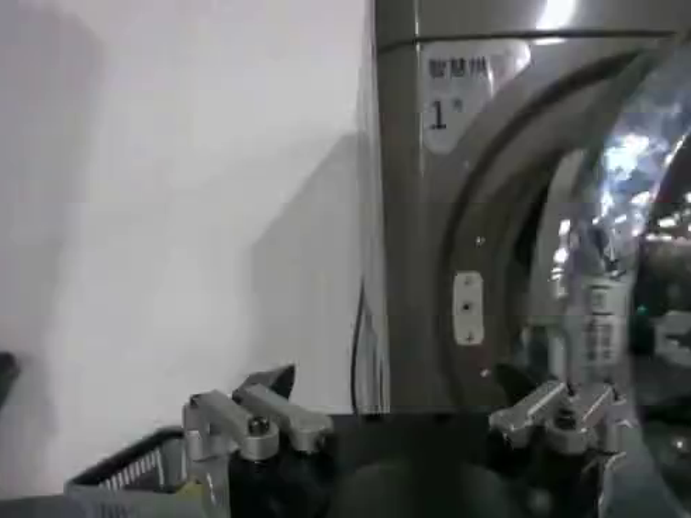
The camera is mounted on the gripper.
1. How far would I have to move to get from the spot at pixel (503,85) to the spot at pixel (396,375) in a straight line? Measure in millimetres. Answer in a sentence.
They're about 359 mm apart.
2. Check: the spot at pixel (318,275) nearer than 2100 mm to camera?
yes
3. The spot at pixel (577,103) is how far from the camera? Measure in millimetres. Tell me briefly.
530 mm.
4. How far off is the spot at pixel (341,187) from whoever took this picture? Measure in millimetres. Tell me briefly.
Depth: 1250 mm.
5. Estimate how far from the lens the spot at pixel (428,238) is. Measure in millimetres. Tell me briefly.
531 mm or so.
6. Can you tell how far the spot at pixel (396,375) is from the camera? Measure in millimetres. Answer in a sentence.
The spot at pixel (396,375) sits about 555 mm away.
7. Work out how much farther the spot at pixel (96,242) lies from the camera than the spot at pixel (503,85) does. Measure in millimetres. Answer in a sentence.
That's about 779 mm.
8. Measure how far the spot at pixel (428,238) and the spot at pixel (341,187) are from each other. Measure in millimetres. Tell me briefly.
Around 745 mm.
